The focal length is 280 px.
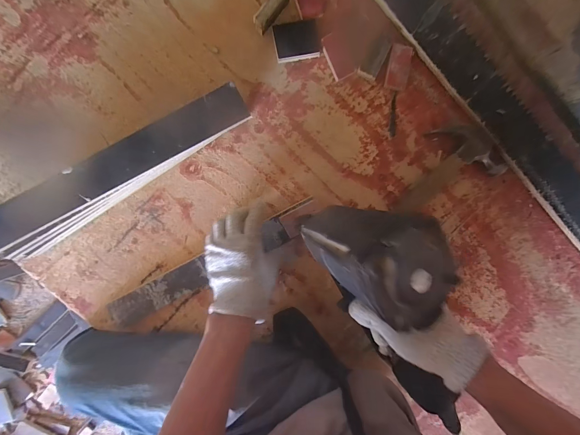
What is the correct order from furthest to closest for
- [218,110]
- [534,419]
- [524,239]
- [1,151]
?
[524,239]
[1,151]
[218,110]
[534,419]

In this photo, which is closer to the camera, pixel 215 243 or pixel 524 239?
pixel 215 243

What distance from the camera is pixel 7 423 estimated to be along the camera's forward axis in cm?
118.2

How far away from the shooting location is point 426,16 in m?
0.417

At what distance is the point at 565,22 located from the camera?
0.393 m

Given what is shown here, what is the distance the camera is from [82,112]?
1.373 feet

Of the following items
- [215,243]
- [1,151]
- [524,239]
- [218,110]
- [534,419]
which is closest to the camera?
[534,419]

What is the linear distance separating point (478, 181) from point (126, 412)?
660 mm

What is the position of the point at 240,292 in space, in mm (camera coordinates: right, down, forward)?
(-62, 95, 355)

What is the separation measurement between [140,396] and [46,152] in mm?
390

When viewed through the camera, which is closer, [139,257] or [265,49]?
[265,49]

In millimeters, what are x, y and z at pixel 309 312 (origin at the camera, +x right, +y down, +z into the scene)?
(34, 166, 490)

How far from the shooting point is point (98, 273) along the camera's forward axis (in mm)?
463

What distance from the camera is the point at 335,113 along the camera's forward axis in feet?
1.450

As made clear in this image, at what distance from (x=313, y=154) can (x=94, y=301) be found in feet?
1.446

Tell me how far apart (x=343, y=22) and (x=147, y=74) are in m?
0.300

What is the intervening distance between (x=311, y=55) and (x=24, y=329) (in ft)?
4.974

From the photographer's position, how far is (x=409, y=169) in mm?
464

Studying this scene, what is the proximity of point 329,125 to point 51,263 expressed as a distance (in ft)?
1.663

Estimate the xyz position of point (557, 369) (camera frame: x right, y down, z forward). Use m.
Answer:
(0.519, 0.295, 0.541)

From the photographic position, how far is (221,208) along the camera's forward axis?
0.456 meters

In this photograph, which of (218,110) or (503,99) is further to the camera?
(503,99)

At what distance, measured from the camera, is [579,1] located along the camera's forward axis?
0.363 m
